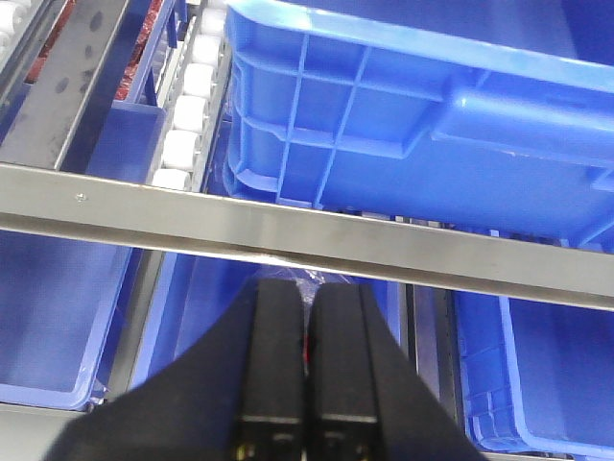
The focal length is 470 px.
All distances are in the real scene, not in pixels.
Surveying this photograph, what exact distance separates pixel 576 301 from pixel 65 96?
43.7 centimetres

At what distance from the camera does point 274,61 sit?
226 millimetres

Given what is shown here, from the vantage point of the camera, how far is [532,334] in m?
0.843

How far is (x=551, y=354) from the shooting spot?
830mm

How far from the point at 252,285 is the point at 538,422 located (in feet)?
2.730

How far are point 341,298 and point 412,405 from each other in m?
0.034

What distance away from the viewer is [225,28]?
22.8 centimetres

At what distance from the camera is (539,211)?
1.041 feet

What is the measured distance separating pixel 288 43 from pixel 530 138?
0.394 ft

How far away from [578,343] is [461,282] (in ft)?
2.022

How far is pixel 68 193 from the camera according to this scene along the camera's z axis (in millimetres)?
330

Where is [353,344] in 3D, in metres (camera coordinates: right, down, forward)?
(0.011, 0.027, 0.094)

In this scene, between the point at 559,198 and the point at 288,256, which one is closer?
the point at 559,198

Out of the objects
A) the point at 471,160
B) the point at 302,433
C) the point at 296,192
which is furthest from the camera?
the point at 296,192

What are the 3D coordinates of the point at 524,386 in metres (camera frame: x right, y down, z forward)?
(0.378, 0.292, 0.791)

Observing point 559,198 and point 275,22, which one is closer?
point 275,22

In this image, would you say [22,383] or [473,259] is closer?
[473,259]

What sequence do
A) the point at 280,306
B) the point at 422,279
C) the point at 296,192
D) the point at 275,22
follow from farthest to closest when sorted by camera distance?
the point at 422,279
the point at 296,192
the point at 275,22
the point at 280,306

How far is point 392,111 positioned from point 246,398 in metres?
0.196

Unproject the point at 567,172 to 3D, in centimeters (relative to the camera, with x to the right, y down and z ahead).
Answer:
(15.5, -2.2, 27.2)

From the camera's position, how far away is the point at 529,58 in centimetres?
20.2

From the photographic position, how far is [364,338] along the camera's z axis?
0.316 feet

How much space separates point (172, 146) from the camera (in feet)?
1.205
